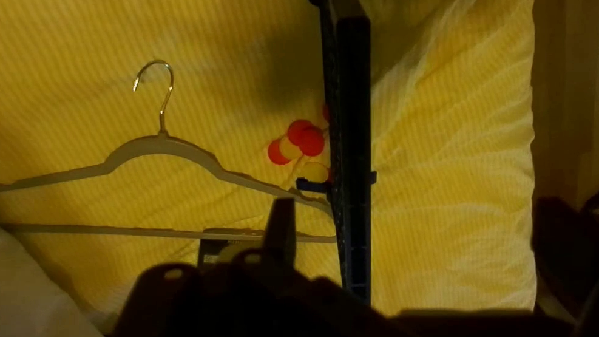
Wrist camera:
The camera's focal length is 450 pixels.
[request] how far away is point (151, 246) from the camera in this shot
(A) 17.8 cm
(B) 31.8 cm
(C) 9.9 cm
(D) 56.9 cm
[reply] D
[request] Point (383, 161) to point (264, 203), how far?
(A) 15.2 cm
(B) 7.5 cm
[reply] A
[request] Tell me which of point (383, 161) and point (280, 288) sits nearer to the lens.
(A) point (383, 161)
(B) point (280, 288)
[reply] B
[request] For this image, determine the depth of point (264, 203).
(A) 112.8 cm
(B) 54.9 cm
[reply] B
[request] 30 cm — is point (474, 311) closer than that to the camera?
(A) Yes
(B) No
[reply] B
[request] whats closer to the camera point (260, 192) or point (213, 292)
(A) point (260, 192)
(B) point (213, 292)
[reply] B
